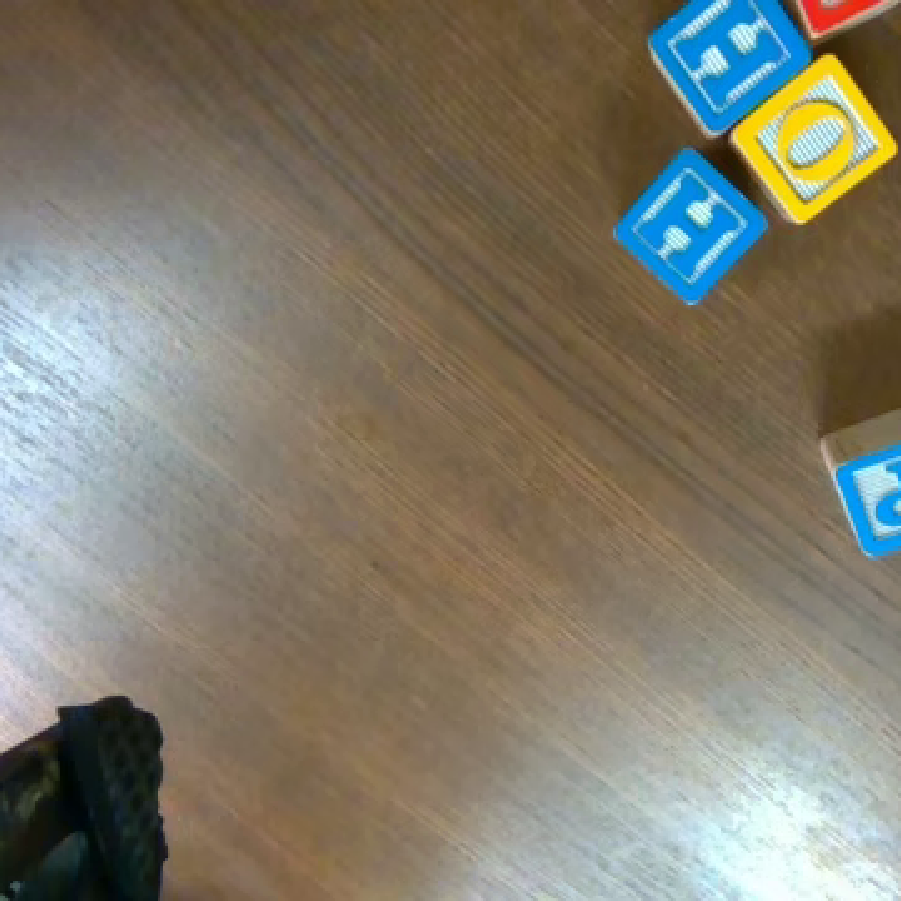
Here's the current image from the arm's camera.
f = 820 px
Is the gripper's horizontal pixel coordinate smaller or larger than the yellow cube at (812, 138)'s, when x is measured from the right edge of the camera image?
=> larger
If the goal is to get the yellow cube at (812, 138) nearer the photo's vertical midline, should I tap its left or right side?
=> right
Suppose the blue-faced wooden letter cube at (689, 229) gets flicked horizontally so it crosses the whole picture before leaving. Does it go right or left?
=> left
